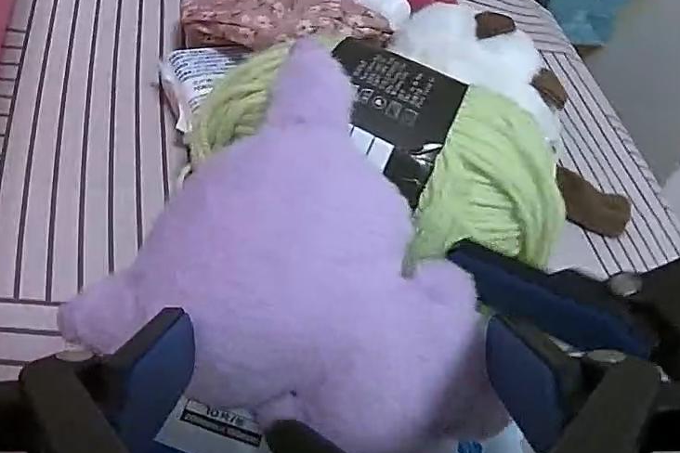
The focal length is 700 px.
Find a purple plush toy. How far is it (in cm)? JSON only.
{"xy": [281, 247], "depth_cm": 15.4}
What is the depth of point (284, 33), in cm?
25.7
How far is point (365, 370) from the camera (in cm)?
14.5
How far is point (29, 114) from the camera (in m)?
0.24
